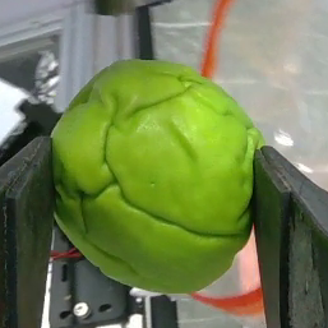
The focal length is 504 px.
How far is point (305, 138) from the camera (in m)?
0.451
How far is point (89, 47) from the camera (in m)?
0.595
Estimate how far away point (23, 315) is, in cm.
9.5
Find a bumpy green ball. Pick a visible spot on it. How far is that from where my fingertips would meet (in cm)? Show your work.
Where the fingertips would meet: at (170, 150), depth ≈ 14.9 cm
Bumpy green ball: at (152, 175), depth ≈ 12.6 cm
Forward = object depth − fingertip depth = 12.6 − 14.9 = -2.3 cm
Right of the fingertips ≈ -0.4 cm
Down from the fingertips ≈ 0.4 cm
Straight-line distance = √(forward² + right² + down²) = √((-2.3)² + (-0.4)² + 0.4²) = 2.4 cm
